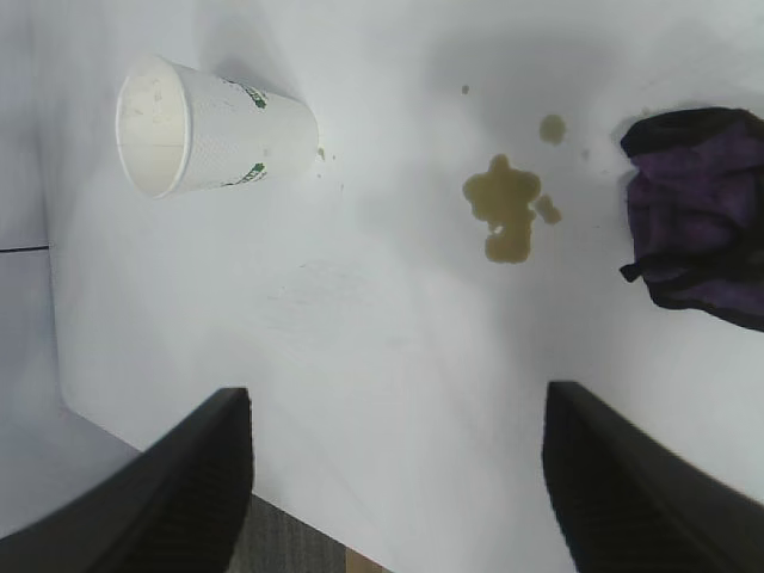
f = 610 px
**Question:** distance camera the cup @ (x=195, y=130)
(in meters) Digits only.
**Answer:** 0.352

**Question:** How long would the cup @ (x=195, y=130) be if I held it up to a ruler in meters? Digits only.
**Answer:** 0.125

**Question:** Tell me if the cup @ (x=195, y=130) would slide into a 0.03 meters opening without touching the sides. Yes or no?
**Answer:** no

